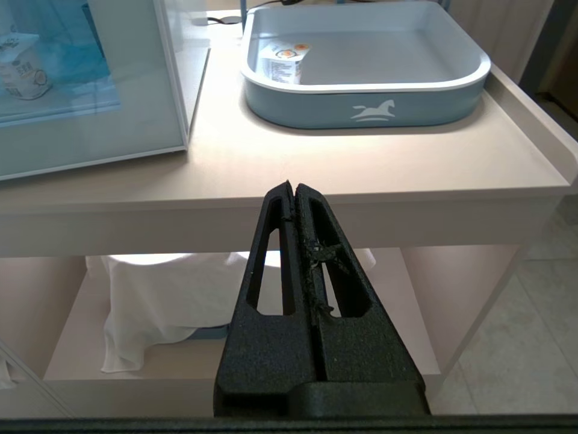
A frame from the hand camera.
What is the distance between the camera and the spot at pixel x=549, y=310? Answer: about 135.5 centimeters
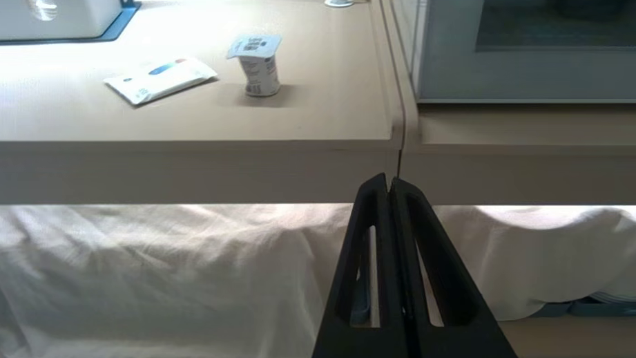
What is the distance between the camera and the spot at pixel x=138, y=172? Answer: about 55.5 centimeters
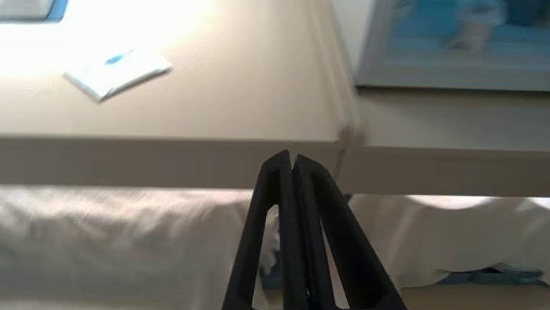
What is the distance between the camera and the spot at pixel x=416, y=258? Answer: about 95.5 centimeters
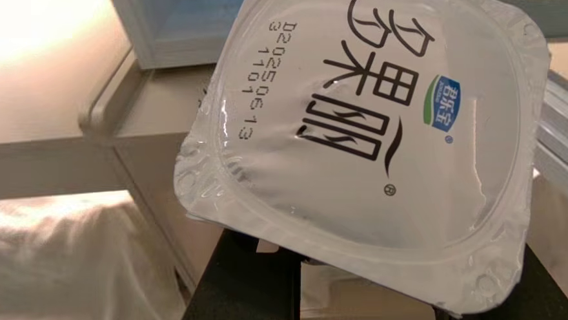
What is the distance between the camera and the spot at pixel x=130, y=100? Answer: about 53.6 centimeters
